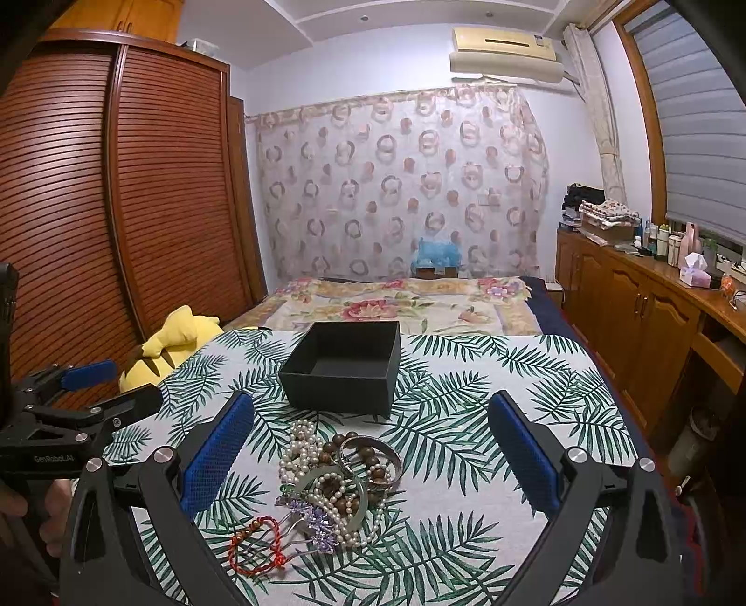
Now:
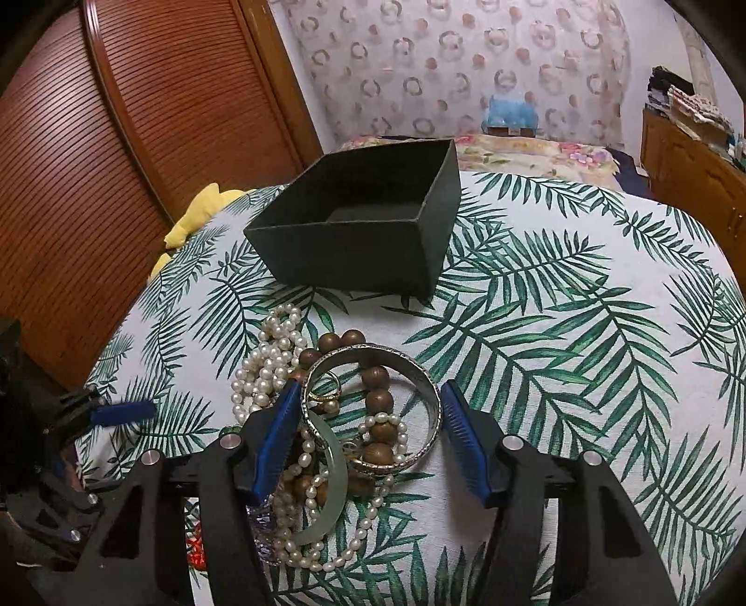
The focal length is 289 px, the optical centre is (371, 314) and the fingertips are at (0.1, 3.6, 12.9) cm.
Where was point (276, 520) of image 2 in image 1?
[334, 521]
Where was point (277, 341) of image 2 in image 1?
[305, 440]
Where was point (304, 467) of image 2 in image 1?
[343, 493]
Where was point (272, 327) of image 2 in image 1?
[298, 432]
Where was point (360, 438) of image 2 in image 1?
[366, 479]
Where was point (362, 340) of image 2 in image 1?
[358, 435]
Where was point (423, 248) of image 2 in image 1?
[387, 391]
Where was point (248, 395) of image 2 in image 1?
[289, 469]
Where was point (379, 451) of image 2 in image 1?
[378, 480]
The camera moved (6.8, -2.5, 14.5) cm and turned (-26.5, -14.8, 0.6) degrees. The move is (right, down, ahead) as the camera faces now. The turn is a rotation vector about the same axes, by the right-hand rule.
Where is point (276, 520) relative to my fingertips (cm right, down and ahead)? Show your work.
Match in image 1: (334, 521)
Lens distortion: too large to triangulate
Depth by eye ≈ 9.6 cm
Right of the camera ≈ -4.1 cm
Down from the camera ≈ 8.9 cm
Offset = (right, down, depth) - fingertips = (-4.1, 8.9, 9.6) - (0.1, 3.6, 12.9) = (-4.2, 5.3, -3.3) cm
If I closed now, would that point be between the fingertips? no
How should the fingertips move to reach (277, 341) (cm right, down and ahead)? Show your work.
Match in image 1: (305, 440)
Lens distortion: small
Without the rotation = (305, 440) rotated by (26.5, 14.8, -0.6) degrees = (385, 298)
Disparity in x = 385 - 277 = 108 px
Pixels from centre = 385 - 371 = 14 px
Depth = (focal length · move right - pixels from centre · move ahead) / disparity = (289 · 6.8 - 14 · 14.5) / 108 = (1965.2 - 203) / 108 = 1762.2 / 108 = 16.3 cm
Right of the camera ≈ -5.6 cm
Down from the camera ≈ 1.6 cm
Offset = (right, down, depth) - fingertips = (-5.6, 1.6, 16.3) - (0.1, 3.6, 12.9) = (-5.7, -2.0, 3.4) cm
If I closed now, would that point be between the fingertips? no
